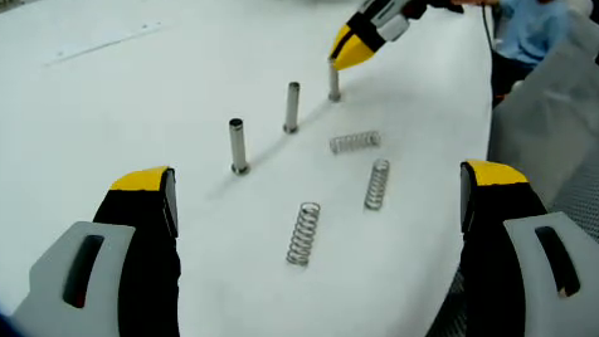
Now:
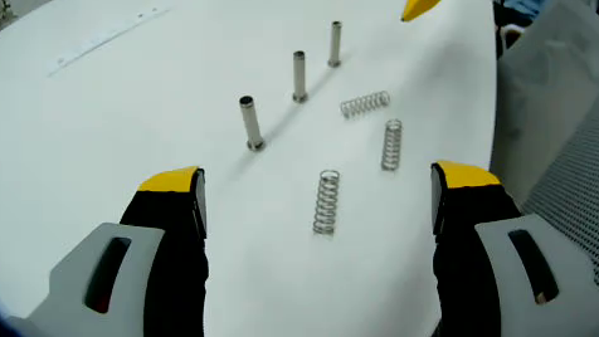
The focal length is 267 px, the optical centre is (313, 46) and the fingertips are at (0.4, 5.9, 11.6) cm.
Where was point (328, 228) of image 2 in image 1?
[302, 260]
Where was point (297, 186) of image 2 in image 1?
[276, 215]
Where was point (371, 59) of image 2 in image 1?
[367, 98]
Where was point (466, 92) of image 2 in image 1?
[457, 138]
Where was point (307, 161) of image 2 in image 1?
[289, 191]
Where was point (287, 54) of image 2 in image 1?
[283, 84]
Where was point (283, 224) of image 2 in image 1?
[259, 250]
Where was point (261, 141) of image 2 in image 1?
[245, 166]
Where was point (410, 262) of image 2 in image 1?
[385, 300]
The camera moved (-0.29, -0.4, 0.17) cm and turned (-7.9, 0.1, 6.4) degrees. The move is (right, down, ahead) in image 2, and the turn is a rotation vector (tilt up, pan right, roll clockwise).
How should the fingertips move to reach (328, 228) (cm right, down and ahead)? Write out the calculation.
Same point in image 1: (302, 260)
Lens distortion: too large to triangulate
Estimated depth ≈ 16.5 cm
Right of the camera ≈ 1.1 cm
Down from the camera ≈ 13.6 cm
Offset = (right, down, depth) - fingertips = (1.1, 13.6, 16.5) - (0.4, 5.9, 11.6) = (0.7, 7.7, 4.9) cm
If I closed now, would that point be between the fingertips? no
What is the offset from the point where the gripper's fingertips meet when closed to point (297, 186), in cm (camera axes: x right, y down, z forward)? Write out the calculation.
Same point in image 1: (276, 215)
Lens distortion: too large to triangulate
Estimated depth ≈ 19.8 cm
Right of the camera ≈ -1.3 cm
Down from the camera ≈ 11.5 cm
Offset = (right, down, depth) - fingertips = (-1.3, 11.5, 19.8) - (0.4, 5.9, 11.6) = (-1.7, 5.6, 8.2) cm
If I closed now, would that point be between the fingertips? no
